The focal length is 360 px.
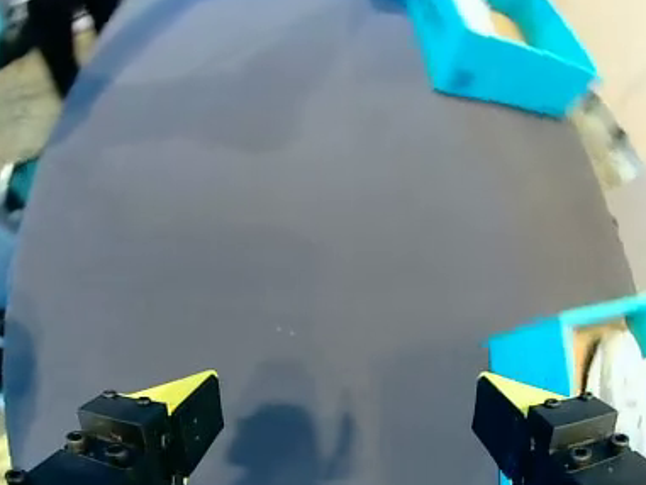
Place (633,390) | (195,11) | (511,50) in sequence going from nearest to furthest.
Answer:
(633,390) < (511,50) < (195,11)

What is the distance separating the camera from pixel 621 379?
1.053ft

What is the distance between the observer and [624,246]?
1286mm

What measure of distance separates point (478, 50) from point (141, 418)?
22.66 inches

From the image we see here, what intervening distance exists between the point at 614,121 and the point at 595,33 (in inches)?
24.32

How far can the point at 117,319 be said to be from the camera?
0.364 meters

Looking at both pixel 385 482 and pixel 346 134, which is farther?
pixel 346 134

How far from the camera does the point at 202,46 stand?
53.5 centimetres

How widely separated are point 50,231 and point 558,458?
550 millimetres

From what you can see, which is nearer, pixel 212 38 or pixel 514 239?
pixel 514 239

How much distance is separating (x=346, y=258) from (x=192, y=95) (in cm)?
34.3

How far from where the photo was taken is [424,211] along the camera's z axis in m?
0.456

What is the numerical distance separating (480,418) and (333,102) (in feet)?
1.602

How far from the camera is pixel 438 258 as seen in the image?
43.2 centimetres

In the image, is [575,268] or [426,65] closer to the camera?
[575,268]

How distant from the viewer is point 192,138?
0.462 metres

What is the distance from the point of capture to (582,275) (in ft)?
1.472

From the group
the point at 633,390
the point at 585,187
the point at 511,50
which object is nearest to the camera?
the point at 633,390

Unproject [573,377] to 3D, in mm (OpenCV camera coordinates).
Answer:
(226, 123, 249)

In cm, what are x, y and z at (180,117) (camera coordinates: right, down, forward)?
(-21.1, -18.2, 47.4)

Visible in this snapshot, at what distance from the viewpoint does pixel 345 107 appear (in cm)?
50.7

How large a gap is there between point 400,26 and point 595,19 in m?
2.055

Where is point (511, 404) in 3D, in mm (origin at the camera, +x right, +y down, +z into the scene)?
(53, 47, 84)
